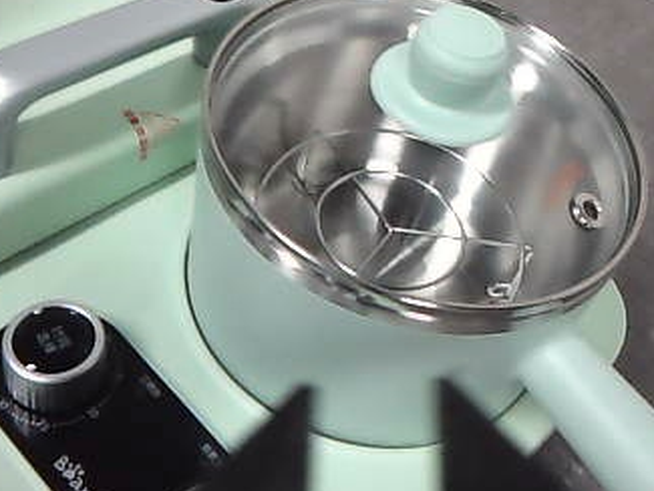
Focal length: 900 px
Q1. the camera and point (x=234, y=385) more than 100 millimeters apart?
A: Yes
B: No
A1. A

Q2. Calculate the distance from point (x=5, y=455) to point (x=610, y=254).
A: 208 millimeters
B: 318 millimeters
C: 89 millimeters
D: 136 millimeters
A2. A

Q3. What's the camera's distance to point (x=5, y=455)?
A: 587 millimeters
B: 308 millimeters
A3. B

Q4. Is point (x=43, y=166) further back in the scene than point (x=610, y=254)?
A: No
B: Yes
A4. B

